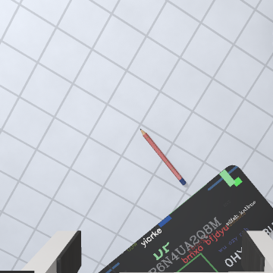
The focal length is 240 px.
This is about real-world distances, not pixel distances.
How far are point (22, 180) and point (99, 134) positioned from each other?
0.141 m

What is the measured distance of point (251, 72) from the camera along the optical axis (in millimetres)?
337

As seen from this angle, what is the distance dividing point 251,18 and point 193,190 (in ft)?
0.913

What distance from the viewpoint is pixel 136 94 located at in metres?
0.363

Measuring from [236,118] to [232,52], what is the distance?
10.1cm

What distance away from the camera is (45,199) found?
40.3 cm

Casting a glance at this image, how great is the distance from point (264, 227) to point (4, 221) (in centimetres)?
42.4

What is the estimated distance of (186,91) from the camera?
1.159 feet

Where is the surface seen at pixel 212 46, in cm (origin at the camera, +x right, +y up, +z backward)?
(11.5, 13.5, -34.0)

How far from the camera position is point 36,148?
1.291 feet

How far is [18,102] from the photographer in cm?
38.8

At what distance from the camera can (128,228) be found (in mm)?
392

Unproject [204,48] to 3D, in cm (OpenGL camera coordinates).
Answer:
(10.2, 13.3, -34.2)

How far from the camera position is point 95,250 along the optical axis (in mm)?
404

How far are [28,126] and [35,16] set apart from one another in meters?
0.162

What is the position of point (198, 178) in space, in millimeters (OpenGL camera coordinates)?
(100, -68, -368)

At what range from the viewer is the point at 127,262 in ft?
1.307
